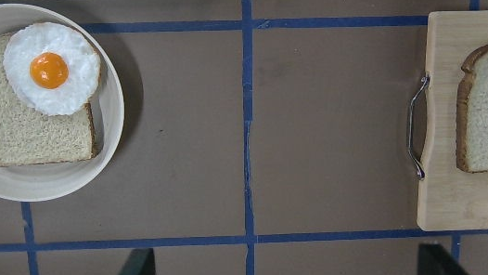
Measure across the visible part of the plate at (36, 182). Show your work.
Real size ≈ 19.6 cm
Edges: (38, 7), (38, 200)
Apparent size = 200 - 7 = 193 px
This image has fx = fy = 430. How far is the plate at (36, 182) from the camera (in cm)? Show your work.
Distance = focal length * real size / apparent size = 430 * 19.6 / 193 = 43.7 cm
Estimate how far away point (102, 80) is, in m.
0.448
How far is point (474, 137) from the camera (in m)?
0.450
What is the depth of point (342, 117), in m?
0.466
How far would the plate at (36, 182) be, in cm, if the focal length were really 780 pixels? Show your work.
Distance = focal length * real size / apparent size = 780 * 19.6 / 193 = 79.2 cm
